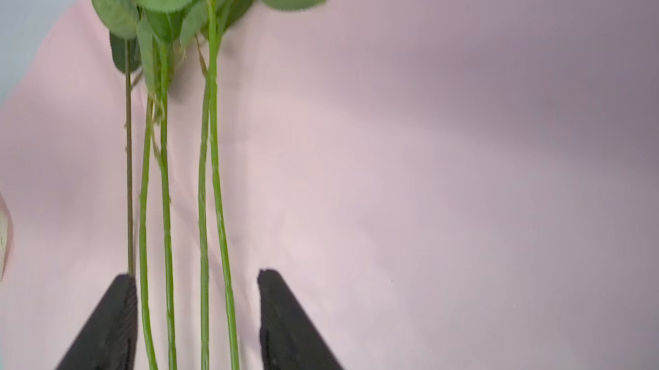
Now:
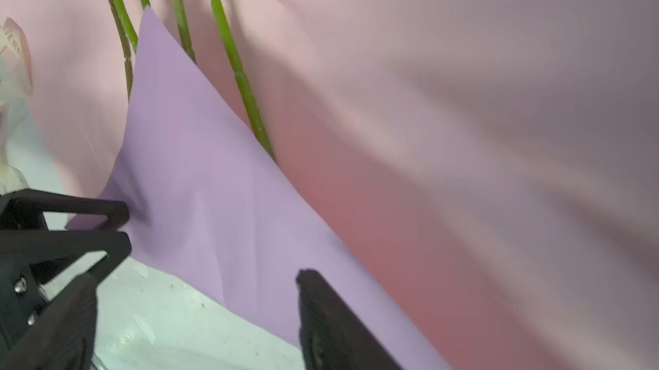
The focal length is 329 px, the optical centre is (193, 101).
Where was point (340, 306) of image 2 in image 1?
on the gripper
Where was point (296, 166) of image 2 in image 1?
out of view
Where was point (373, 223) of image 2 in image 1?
out of view
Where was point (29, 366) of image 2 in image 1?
on the gripper
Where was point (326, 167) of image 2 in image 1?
out of view
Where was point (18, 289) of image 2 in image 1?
out of view
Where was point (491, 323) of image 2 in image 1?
out of view
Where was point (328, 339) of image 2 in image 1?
on the gripper
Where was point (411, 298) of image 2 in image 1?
out of view
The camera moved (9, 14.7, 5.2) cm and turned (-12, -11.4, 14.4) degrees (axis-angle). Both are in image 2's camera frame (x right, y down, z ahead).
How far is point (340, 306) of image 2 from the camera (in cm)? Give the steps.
In image 1: it moves with the camera, so can't triangulate
Estimated depth ≈ 7.7 cm
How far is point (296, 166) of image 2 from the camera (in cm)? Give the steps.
In image 1: out of view, so can't triangulate
Estimated depth ≈ 14.9 cm
